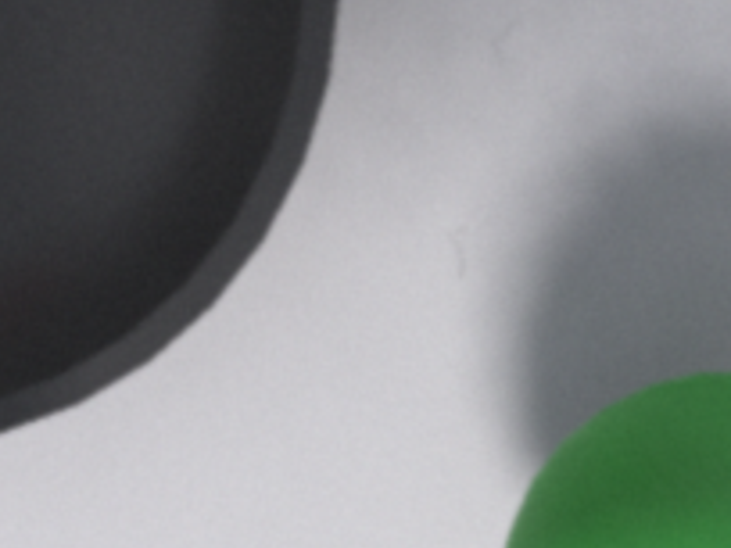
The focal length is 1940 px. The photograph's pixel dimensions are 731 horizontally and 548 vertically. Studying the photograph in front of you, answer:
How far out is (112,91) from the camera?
18.2 centimetres

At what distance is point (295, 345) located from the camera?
0.19 meters

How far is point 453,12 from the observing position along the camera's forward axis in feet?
0.59

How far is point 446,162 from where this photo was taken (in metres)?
0.18

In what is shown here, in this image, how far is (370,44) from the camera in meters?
0.18
